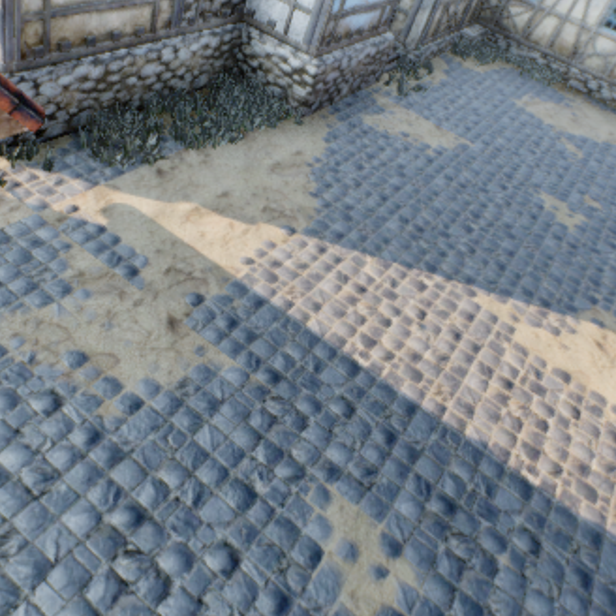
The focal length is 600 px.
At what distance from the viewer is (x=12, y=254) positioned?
20.3 ft

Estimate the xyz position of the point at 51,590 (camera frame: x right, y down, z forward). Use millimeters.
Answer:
(-1805, 1955, 4194)

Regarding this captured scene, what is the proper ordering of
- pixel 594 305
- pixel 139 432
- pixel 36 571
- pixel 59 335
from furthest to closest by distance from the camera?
pixel 594 305 → pixel 59 335 → pixel 139 432 → pixel 36 571

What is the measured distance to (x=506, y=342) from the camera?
7792 mm

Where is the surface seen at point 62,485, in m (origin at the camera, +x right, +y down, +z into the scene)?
(-1.96, 1.39, 4.71)

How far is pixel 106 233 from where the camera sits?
689 centimetres

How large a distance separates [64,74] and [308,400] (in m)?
5.25

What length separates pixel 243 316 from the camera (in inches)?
262

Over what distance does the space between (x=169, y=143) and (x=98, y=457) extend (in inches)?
207

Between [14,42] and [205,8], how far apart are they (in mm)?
3690

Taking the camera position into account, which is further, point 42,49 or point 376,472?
point 42,49

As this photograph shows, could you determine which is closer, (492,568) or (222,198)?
(492,568)

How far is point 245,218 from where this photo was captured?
7939mm

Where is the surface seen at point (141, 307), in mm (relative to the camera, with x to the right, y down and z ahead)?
(-1792, -26, 6273)

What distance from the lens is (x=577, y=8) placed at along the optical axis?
16023 millimetres

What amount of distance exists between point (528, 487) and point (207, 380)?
3316mm

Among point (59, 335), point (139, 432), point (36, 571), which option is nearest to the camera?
point (36, 571)

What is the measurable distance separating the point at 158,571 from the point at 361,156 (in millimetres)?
7545

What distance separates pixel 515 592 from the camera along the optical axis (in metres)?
5.41

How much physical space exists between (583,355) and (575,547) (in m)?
2.87

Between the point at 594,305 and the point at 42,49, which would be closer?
the point at 42,49

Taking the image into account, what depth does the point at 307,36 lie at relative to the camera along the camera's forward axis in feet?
32.7

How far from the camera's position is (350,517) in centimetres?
538
